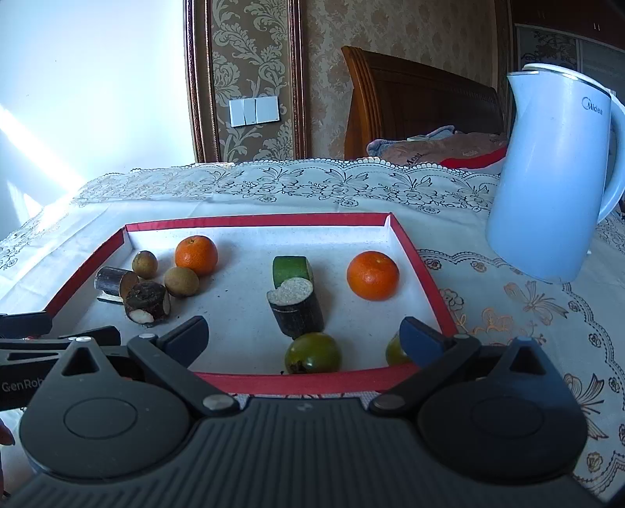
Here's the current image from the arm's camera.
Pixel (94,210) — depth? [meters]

0.449 metres

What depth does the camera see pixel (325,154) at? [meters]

1.180 metres

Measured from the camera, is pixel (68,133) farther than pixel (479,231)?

Yep

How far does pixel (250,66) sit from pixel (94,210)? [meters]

0.667 metres

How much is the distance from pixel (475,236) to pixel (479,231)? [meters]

0.021 metres

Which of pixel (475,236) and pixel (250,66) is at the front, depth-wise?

Pixel (475,236)

